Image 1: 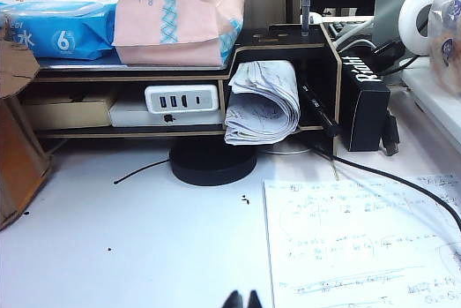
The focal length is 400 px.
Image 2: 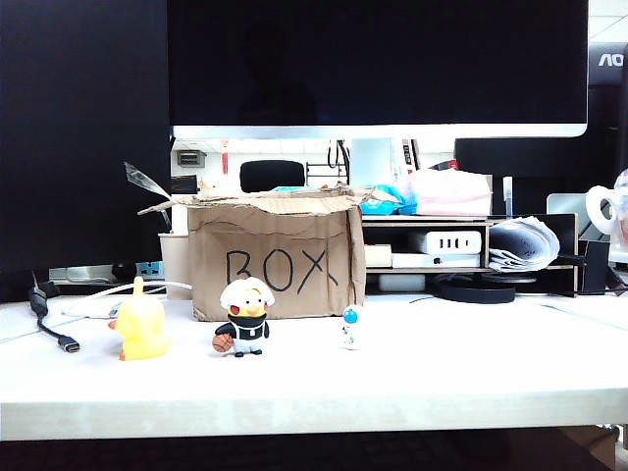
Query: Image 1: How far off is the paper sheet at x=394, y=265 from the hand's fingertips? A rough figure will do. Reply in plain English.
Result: I estimate 26 centimetres.
